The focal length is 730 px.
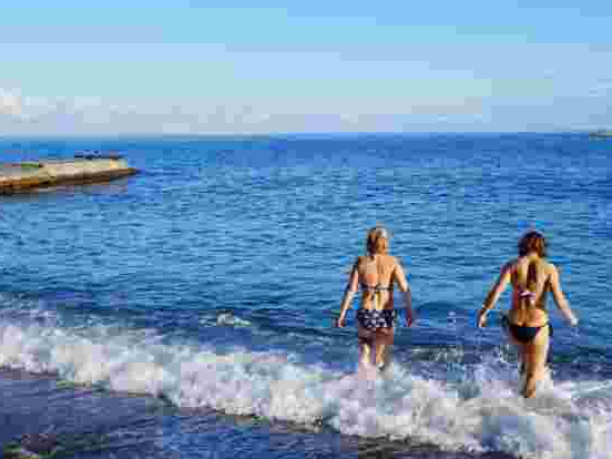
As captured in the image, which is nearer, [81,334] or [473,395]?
[473,395]

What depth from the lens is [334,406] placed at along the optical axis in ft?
28.9

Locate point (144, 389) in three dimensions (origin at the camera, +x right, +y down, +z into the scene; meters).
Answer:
(-2.11, 2.09, 9.54)

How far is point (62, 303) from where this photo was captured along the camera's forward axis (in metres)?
15.3

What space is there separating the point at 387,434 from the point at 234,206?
29.9 m

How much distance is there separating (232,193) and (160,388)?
37565 mm

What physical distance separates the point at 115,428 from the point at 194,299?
7.55 metres

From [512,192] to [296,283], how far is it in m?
29.7

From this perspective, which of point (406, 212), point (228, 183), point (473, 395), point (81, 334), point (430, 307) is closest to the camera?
point (473, 395)

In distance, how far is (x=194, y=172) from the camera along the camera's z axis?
242ft

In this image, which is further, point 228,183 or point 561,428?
point 228,183

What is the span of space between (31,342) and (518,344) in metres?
7.35

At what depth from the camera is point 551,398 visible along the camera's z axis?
367 inches

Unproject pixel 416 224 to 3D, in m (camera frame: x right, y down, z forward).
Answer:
(4.36, -0.21, 29.30)

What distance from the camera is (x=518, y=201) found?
3877cm

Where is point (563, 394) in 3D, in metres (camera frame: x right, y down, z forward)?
(3.34, 2.14, 9.77)

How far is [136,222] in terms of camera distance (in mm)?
31336

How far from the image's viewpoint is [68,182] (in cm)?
5413

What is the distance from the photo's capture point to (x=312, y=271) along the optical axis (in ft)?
62.8

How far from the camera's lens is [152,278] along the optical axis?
18.0 metres

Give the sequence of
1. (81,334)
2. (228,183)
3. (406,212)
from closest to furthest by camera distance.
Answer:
1. (81,334)
2. (406,212)
3. (228,183)

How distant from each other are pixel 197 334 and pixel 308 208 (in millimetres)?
23497
